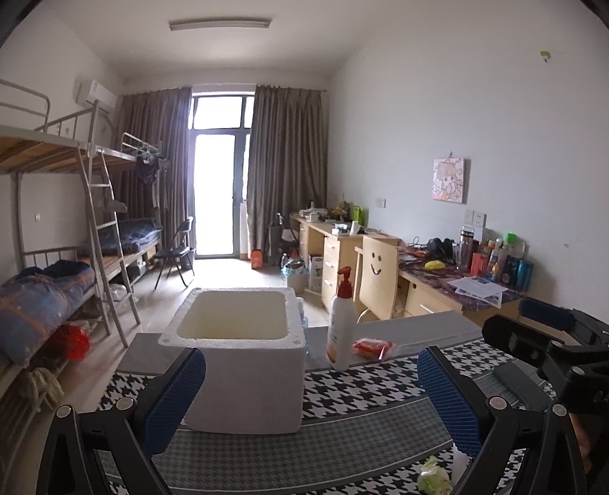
Question: What depth does the camera see the surface at (114, 259) at?
Answer: approx. 2011 millimeters

Question: Which is nearer to the camera, would you say: the surface at (285, 248) or the surface at (262, 293)?
Answer: the surface at (262, 293)

Question: How far away from the viewer does the surface at (265, 299) sit?
Answer: approx. 415 millimeters

Question: Depth of the surface at (506, 223) from the viewer?
Answer: approx. 1085 millimeters

